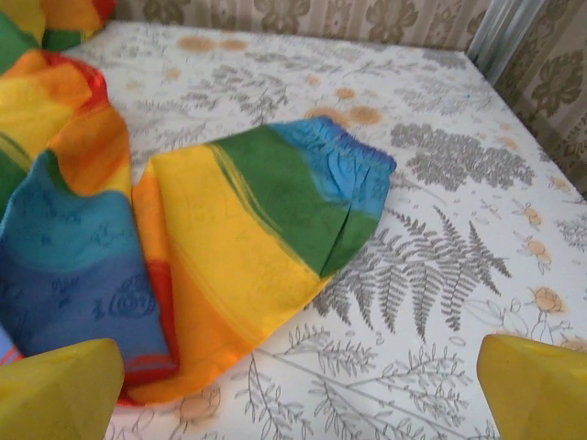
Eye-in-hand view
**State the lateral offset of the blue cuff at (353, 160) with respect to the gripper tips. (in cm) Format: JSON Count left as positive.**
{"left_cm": -4.4}

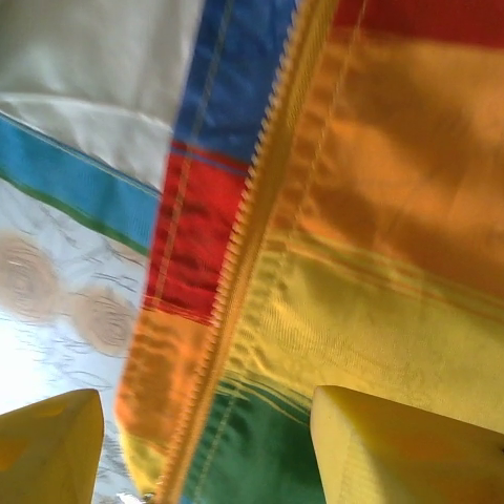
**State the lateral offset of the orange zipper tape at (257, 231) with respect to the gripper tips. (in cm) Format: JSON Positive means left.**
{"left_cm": -1.6}

